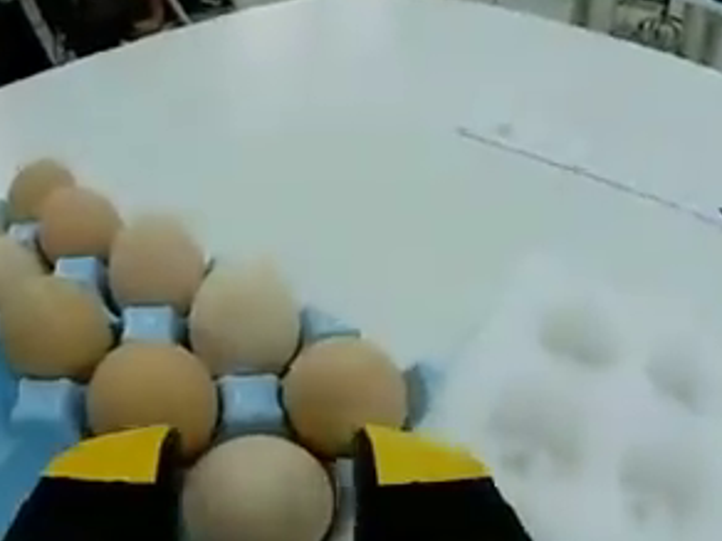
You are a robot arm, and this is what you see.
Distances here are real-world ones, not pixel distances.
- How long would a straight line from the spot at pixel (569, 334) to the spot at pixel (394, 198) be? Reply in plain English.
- The distance is about 0.161 m.
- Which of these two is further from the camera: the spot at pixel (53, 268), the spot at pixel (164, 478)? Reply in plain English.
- The more distant is the spot at pixel (53, 268).
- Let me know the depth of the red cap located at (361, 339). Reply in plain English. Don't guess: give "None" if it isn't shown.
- None
